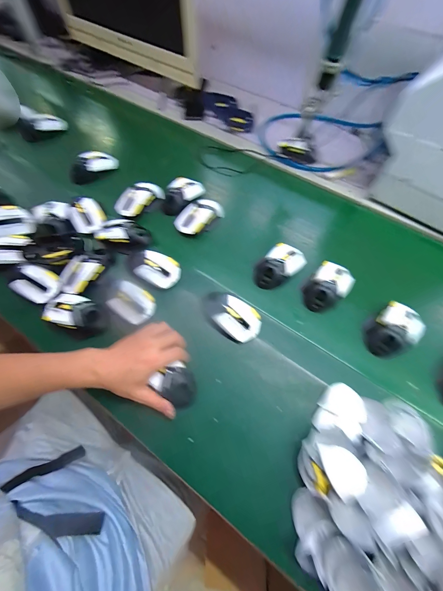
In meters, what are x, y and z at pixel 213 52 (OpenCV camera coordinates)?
(-0.029, -0.893, 0.870)

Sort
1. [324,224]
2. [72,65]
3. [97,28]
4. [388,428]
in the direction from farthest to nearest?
[72,65]
[97,28]
[324,224]
[388,428]

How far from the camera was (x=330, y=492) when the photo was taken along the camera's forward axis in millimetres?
317

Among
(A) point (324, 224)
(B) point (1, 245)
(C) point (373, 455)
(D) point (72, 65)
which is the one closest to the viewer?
(C) point (373, 455)

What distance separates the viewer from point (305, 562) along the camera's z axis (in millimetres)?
298

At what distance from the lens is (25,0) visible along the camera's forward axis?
1148 mm

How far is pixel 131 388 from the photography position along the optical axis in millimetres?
356

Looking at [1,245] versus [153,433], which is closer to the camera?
[153,433]

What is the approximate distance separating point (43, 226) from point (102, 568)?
24.73 inches

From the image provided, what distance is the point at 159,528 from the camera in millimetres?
414

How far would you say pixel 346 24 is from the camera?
0.40 meters

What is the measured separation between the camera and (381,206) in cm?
59.7

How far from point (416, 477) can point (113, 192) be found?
88.5 centimetres

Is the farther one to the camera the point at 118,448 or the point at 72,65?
the point at 72,65

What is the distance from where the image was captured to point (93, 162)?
0.63 m

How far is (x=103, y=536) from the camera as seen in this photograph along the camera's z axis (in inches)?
13.31

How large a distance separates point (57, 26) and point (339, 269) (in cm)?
182.5

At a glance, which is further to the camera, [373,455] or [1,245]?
[1,245]

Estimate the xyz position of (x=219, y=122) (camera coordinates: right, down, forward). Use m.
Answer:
(-0.008, -0.536, 0.731)

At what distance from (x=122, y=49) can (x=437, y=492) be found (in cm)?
137.0

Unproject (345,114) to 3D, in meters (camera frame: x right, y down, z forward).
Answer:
(0.314, -0.457, 0.600)

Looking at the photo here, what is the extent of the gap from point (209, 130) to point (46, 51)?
1.11 meters

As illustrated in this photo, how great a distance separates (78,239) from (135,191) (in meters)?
0.18
